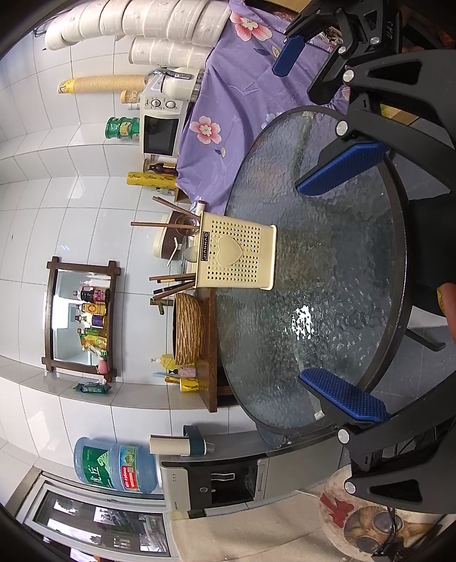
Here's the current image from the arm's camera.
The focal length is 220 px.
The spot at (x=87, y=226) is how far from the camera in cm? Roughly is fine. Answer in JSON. {"answer_cm": 125}
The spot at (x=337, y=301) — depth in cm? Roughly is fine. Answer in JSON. {"answer_cm": 26}
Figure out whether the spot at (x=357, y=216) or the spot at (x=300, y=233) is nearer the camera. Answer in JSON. {"answer": "spot at (x=357, y=216)"}
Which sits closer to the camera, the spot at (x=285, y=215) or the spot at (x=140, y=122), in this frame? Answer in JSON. {"answer": "spot at (x=285, y=215)"}
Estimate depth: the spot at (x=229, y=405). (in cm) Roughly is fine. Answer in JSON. {"answer_cm": 98}
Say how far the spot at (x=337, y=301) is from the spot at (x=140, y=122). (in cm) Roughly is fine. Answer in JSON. {"answer_cm": 120}
